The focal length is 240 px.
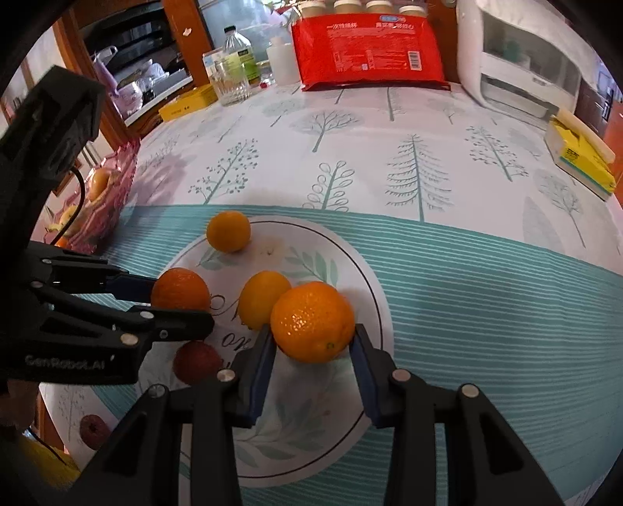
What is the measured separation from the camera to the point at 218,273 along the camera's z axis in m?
0.175

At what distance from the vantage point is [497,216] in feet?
0.520

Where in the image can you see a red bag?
(366, 51)

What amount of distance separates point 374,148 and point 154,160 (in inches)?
15.22

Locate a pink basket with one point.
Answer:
(105, 202)

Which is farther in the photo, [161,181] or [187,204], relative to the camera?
[161,181]

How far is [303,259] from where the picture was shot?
16.8 cm

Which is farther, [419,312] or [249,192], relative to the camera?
[249,192]

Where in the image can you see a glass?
(232, 84)

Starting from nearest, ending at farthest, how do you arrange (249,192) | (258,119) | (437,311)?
(437,311), (249,192), (258,119)

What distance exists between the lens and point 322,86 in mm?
350

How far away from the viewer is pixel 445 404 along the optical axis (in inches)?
2.49

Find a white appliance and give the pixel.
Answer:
(522, 70)

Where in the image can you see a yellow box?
(580, 156)

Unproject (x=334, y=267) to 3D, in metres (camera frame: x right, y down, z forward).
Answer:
(0.015, 0.000, 0.161)

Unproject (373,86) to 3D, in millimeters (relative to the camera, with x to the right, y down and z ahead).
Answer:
(115, -340, 342)

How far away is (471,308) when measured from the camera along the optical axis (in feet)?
0.419

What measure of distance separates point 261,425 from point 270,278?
0.088 m

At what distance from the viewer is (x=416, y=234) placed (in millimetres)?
163

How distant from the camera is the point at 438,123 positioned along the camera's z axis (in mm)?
247

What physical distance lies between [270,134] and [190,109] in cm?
39.0

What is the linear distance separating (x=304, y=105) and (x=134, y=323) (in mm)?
383

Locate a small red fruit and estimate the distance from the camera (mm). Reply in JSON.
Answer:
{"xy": [197, 362], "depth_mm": 115}
